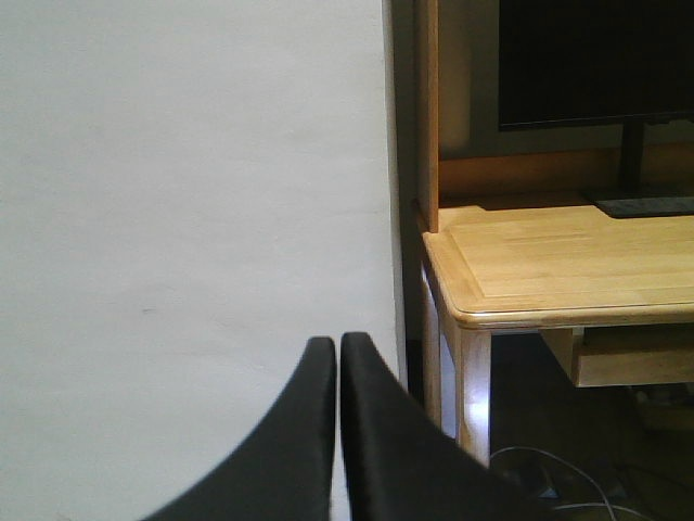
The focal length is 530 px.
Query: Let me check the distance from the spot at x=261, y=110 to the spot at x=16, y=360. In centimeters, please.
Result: 66.1 cm
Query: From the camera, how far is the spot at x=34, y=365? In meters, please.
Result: 1.005 m
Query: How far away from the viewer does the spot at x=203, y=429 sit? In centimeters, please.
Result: 103.5 cm
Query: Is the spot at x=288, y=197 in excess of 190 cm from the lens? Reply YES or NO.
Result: NO
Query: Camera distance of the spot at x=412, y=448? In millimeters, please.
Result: 75 mm
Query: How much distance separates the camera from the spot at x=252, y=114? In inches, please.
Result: 33.0 in
